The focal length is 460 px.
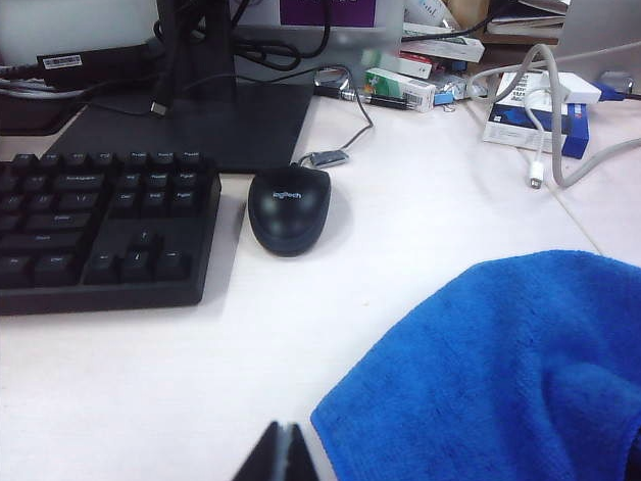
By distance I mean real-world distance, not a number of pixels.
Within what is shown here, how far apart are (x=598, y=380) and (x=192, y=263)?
22.1 centimetres

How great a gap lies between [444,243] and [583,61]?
0.418 metres

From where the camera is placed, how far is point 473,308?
0.766 feet

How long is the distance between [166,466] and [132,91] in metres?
0.461

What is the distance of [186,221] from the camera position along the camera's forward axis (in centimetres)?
31.5

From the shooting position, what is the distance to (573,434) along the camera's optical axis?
18.5 cm

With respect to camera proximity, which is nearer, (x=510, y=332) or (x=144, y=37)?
(x=510, y=332)

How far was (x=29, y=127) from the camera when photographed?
19.46 inches

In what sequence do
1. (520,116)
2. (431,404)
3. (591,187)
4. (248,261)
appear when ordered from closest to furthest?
(431,404) < (248,261) < (591,187) < (520,116)

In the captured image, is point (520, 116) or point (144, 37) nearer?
point (520, 116)

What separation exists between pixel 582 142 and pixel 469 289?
0.297 metres

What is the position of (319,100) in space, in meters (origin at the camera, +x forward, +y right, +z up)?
(0.576, -0.001, 0.174)

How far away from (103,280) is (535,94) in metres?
0.493

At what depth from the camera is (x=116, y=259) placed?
280 mm

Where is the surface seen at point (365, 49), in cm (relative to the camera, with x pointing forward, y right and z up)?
(58.3, 5.7, 23.9)

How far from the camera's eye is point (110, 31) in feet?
1.866

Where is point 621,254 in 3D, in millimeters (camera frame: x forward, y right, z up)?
(337, 220, -10)

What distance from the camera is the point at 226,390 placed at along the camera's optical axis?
244 mm

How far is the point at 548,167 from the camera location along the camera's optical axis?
442mm

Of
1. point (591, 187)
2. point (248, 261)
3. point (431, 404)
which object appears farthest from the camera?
point (591, 187)

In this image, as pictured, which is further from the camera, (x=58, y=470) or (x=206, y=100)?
(x=206, y=100)

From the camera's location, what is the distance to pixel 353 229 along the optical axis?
35.9cm

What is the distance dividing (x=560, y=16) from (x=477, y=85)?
153mm
